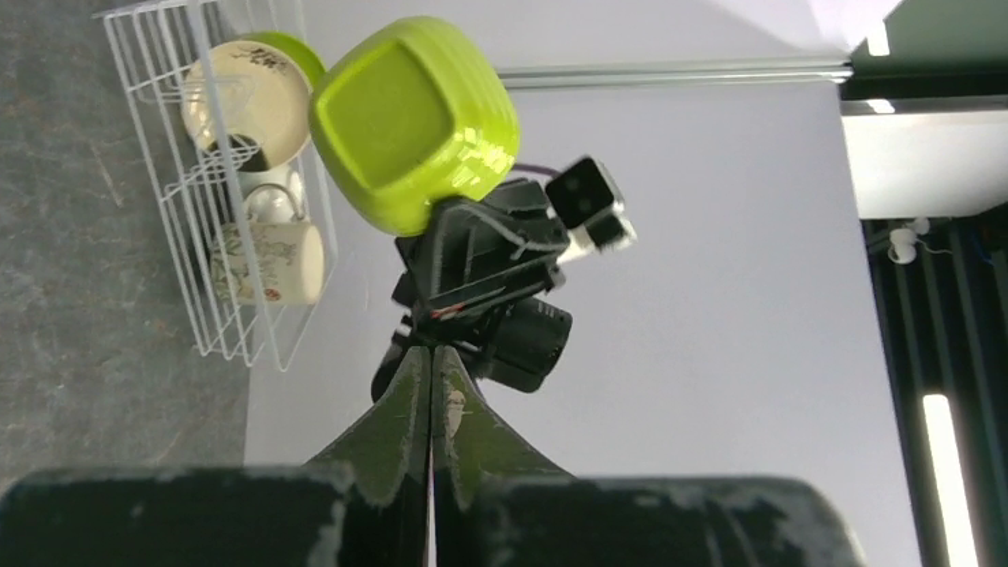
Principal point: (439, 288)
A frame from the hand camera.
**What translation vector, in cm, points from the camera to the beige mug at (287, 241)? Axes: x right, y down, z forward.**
-18.1, -5.5, 70.4

